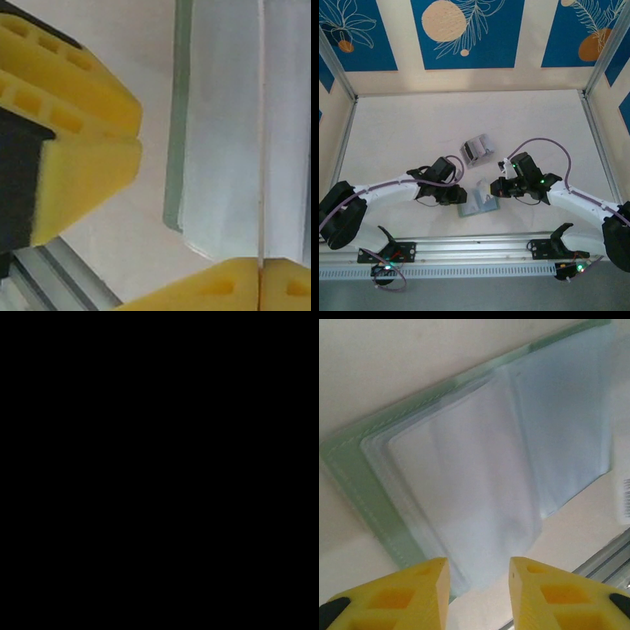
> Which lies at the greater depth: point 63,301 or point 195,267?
point 63,301
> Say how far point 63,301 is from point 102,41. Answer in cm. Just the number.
16.1
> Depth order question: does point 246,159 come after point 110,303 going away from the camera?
no
